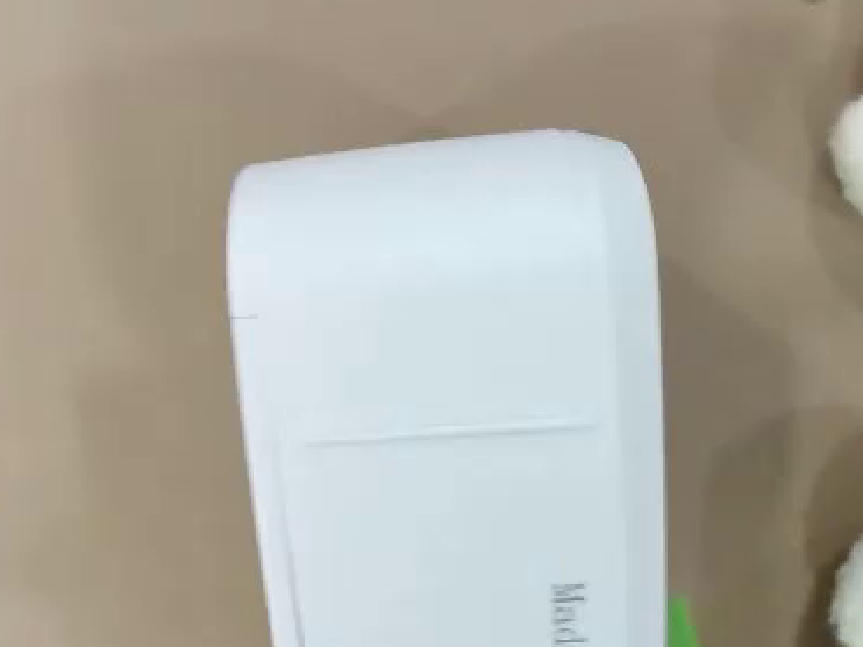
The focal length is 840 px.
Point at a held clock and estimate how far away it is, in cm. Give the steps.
Location: (443, 473)
Endpoints: (261, 566), (664, 530)
Span in pixels = sqrt((664 - 261)**2 + (566 - 530)**2) = 405 px
True span ~ 4.7 cm
Distance from the camera = focal length * true span / span in pixels = 840 * 4.7 / 405 = 9.7 cm
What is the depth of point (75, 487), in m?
0.163
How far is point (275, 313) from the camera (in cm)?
8.9
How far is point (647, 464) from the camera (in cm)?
9.2
